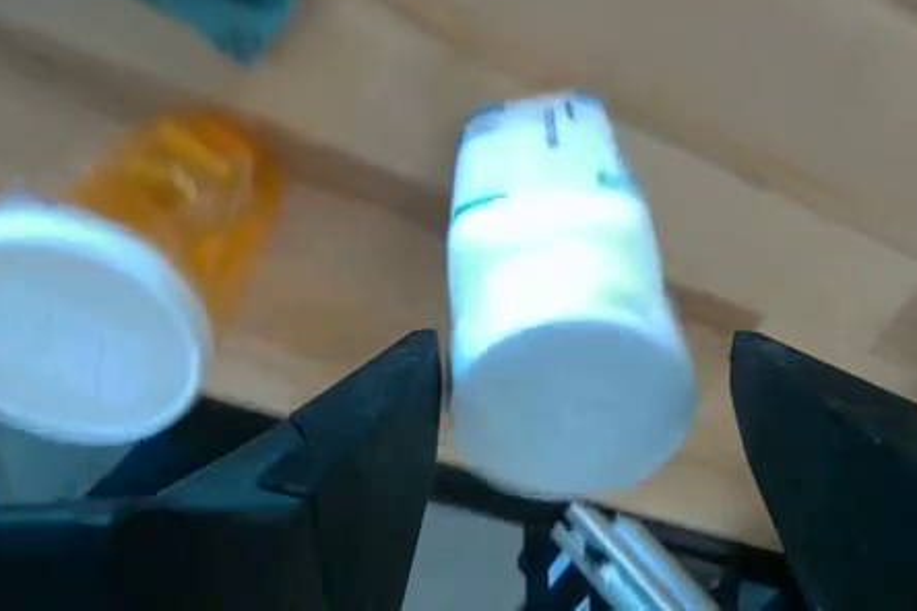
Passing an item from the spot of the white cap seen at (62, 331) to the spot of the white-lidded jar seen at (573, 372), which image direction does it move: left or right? Right.
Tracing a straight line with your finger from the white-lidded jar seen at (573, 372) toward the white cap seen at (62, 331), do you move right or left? Left.
